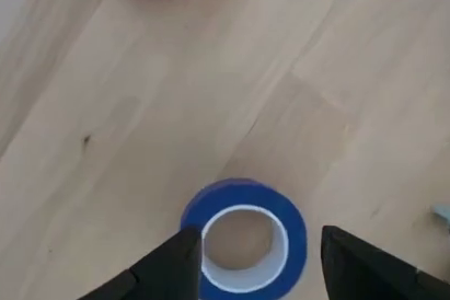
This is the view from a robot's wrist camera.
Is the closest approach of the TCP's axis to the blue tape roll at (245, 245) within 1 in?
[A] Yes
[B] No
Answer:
B
